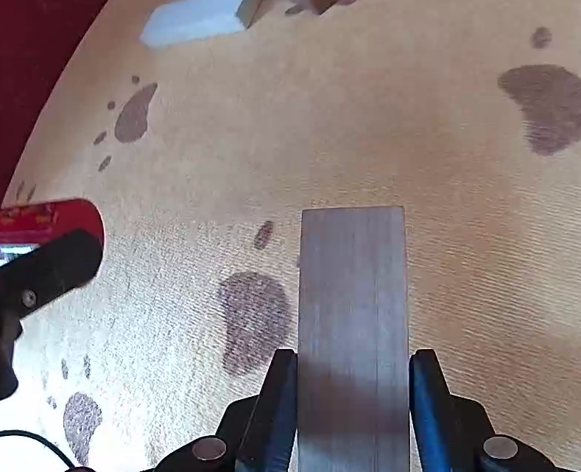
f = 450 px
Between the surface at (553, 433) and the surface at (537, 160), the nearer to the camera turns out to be the surface at (553, 433).
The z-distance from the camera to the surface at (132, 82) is 298 mm.
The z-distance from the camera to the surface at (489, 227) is 157 mm.
